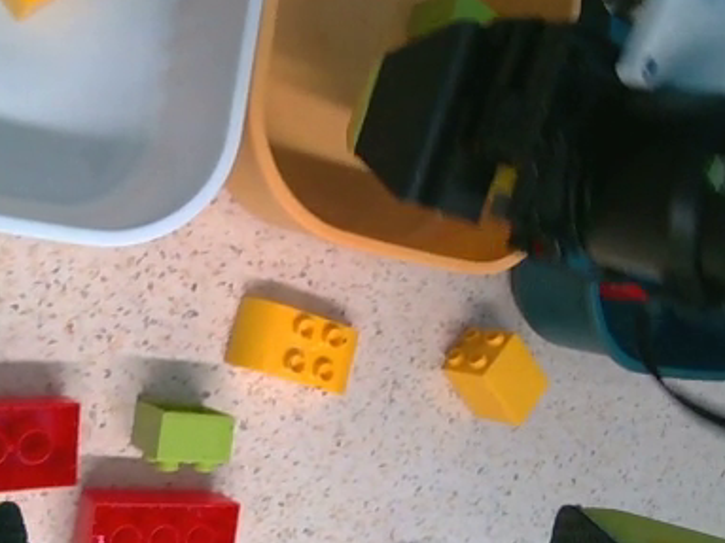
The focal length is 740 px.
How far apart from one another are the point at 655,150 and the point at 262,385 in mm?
199

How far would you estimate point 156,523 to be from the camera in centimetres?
28.7

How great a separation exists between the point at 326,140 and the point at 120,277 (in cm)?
12.0

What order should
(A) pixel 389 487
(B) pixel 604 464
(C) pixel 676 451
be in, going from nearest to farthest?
1. (A) pixel 389 487
2. (B) pixel 604 464
3. (C) pixel 676 451

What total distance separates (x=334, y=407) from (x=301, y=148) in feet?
0.41

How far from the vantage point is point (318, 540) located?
35.7cm

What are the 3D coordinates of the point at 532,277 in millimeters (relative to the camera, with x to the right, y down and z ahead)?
(91, 3, 411)

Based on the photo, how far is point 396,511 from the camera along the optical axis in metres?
0.39

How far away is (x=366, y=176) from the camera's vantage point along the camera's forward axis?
368 mm

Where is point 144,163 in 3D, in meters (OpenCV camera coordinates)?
(-0.089, -0.044, 0.293)

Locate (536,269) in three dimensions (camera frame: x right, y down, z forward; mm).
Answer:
(92, -1, 408)

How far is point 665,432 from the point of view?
518 mm

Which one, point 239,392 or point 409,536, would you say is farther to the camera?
point 409,536

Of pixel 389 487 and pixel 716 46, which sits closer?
pixel 716 46

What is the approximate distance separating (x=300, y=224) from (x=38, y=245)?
105mm

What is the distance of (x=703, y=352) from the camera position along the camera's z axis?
458 millimetres

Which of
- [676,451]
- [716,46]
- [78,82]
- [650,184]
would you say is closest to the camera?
[650,184]

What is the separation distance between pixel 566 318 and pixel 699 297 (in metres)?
0.18

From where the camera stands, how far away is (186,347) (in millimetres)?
317

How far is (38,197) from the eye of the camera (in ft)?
0.91

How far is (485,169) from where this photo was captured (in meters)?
0.24

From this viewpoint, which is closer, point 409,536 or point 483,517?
point 409,536

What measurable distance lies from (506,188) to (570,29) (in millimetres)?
49
